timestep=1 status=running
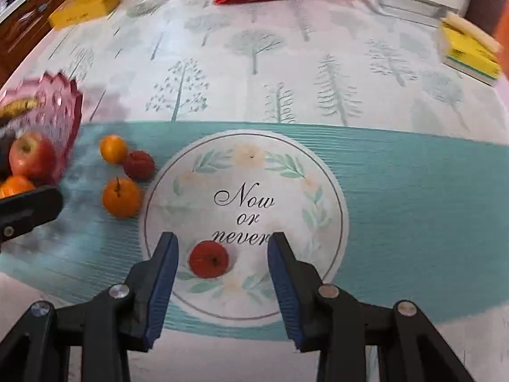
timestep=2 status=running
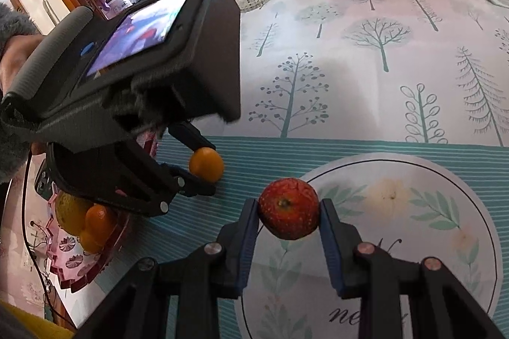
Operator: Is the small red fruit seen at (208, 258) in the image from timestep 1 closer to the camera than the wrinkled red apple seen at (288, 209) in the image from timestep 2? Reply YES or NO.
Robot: NO
